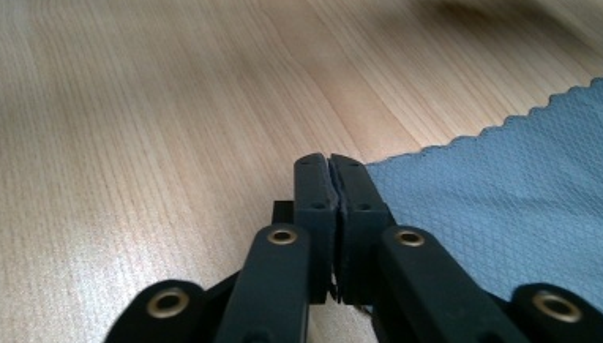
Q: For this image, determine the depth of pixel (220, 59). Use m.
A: 0.14 meters.
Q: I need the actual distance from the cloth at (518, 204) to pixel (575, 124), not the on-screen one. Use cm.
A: 5 centimeters.
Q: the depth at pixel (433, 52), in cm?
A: 16 centimeters.
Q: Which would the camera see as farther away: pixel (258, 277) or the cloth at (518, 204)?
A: The cloth at (518, 204).
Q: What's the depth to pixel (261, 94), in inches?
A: 5 inches.
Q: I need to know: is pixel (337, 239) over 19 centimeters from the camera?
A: No.
